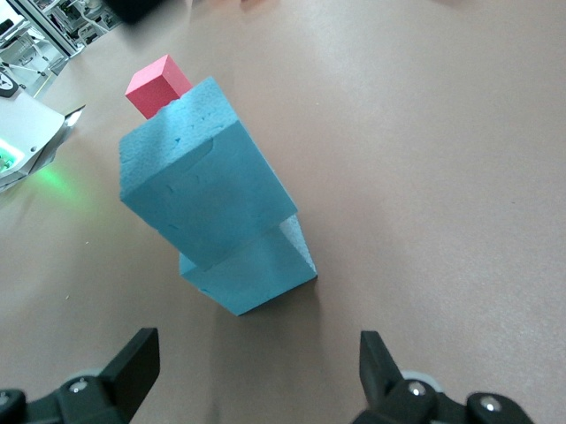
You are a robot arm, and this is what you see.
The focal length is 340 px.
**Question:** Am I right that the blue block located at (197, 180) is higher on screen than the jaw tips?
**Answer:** yes

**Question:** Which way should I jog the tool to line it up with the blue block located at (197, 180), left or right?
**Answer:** left

